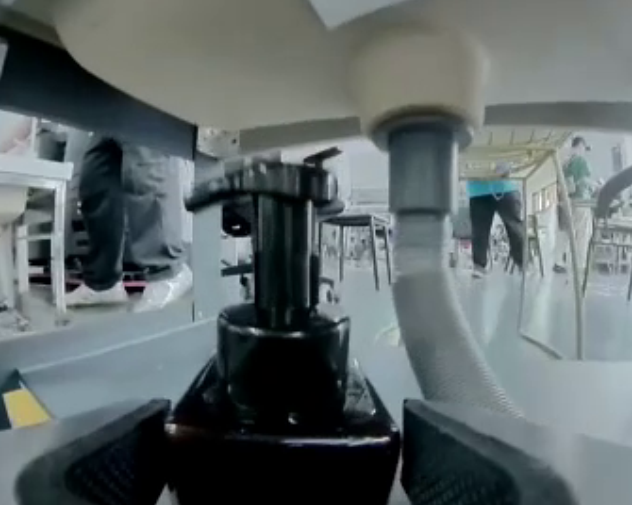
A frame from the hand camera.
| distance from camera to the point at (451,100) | 5.2 inches |
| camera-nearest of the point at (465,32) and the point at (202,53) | the point at (465,32) |
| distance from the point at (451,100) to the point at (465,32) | 1.4 inches |
